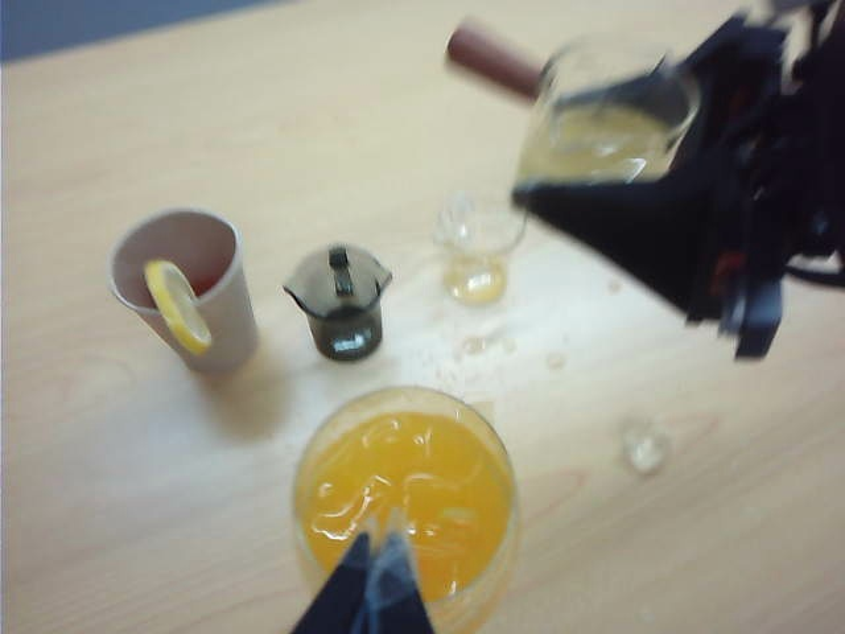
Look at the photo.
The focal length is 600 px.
hand move to the reddish-brown stub handle (inches): right by 0.9 / up by 2.2 / forward by 8.1
distance from fingertips to the cup near (192, 238) (inches): 13.1
